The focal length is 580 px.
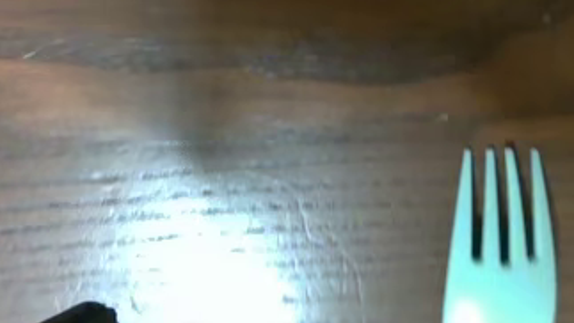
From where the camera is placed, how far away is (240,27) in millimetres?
123

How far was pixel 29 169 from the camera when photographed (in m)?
0.138

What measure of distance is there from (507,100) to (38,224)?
4.31 inches

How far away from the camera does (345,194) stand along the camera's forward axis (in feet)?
0.433

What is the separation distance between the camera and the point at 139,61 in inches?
5.02

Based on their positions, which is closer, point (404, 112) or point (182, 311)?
point (404, 112)

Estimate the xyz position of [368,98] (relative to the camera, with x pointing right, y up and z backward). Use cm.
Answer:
(1.8, 1.4, -12.4)

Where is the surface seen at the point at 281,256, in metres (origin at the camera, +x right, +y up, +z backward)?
(-0.001, -0.022, -0.139)

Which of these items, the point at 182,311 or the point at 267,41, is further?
the point at 182,311

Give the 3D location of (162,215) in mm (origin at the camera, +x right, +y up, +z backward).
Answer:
(-27, -12, -138)

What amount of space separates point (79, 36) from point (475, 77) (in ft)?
0.274

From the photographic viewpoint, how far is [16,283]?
14.7 centimetres

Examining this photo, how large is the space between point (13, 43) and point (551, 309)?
13.1 centimetres

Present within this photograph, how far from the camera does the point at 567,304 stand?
0.444 feet

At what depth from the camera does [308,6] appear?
12.0 cm

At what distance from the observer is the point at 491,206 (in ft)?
0.418

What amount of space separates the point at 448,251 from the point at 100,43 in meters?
0.090

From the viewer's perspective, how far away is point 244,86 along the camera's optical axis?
0.127m
